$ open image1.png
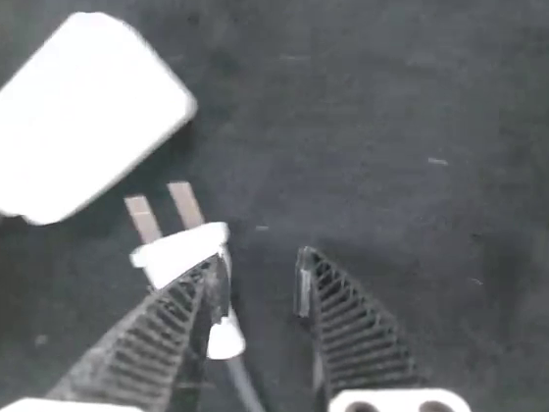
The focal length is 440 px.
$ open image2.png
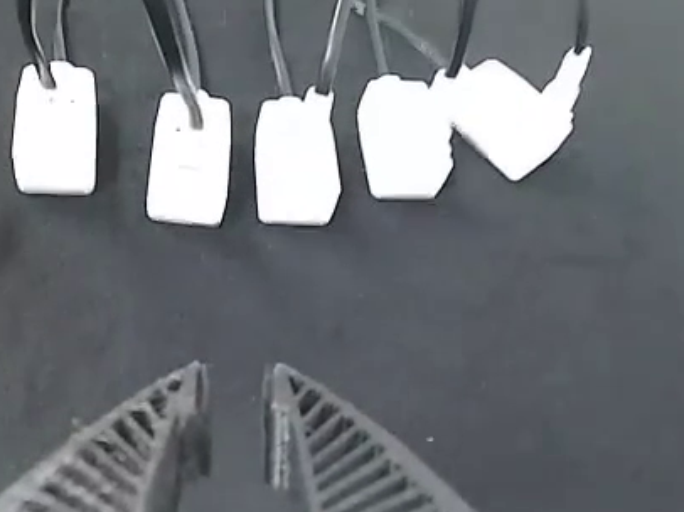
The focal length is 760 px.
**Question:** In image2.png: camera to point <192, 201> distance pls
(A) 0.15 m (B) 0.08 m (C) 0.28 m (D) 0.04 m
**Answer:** (C)

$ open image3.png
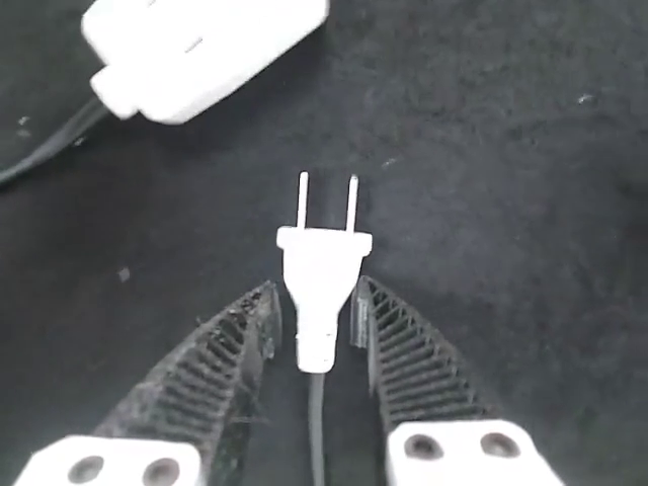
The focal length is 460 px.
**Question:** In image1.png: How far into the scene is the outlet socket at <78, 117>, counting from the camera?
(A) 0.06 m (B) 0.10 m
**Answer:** (B)

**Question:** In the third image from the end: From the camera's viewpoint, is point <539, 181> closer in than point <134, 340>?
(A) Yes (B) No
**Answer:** (B)

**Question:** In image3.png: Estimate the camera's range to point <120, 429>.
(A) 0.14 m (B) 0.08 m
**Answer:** (B)

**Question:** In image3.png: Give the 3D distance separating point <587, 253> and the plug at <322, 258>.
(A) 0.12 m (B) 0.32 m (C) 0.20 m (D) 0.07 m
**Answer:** (D)

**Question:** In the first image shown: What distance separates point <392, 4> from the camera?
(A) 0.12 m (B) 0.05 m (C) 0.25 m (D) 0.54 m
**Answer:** (A)

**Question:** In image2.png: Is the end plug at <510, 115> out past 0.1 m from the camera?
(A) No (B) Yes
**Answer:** (B)

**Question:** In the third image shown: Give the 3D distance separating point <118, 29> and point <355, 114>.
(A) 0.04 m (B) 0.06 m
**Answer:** (B)

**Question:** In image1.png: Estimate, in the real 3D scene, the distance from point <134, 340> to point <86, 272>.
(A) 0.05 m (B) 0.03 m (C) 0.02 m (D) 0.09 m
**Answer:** (A)

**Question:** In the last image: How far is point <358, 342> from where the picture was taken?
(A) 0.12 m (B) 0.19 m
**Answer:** (A)

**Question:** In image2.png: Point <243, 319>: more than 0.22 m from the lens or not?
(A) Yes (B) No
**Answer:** (A)

